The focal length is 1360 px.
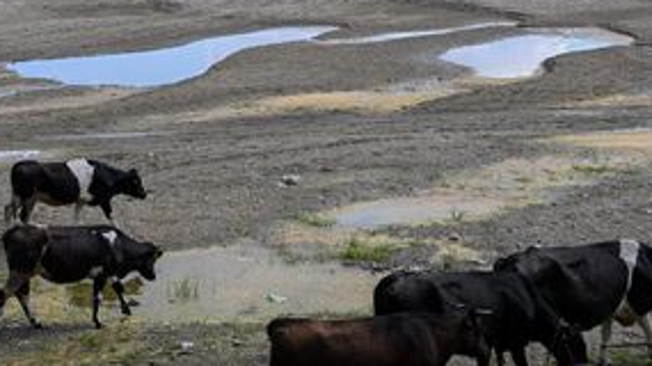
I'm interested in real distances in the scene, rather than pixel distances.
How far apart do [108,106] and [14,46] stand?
9.08 meters

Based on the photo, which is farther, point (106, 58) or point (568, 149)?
point (106, 58)

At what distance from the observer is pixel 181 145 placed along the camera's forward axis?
82.2 ft

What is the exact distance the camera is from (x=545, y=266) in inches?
544

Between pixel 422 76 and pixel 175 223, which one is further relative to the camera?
pixel 422 76

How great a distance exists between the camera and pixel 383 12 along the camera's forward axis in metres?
44.7

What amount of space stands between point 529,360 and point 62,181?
744cm

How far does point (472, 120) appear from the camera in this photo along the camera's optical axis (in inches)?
1085

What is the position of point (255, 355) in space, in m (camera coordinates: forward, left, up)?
(14.17, 0.74, -1.80)

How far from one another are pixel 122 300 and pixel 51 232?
1.25 meters

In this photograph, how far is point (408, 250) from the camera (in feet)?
59.4

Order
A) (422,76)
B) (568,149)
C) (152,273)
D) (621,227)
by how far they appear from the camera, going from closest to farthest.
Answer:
(152,273) < (621,227) < (568,149) < (422,76)

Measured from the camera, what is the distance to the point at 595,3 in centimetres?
4709

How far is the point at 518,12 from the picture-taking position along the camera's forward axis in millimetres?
44945

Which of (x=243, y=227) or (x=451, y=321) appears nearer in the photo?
(x=451, y=321)

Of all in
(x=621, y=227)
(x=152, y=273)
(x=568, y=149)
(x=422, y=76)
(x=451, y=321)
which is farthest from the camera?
(x=422, y=76)

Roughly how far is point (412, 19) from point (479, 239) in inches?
1001

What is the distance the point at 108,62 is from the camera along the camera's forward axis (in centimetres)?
3600

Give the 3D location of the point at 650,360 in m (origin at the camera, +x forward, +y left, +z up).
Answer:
(13.85, -3.20, -1.76)

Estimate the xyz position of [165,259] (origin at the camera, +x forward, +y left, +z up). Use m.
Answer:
(18.25, 2.15, -1.03)

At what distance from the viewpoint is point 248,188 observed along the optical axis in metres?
21.7

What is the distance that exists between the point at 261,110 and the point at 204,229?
9725 millimetres

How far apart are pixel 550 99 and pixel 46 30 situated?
16466mm
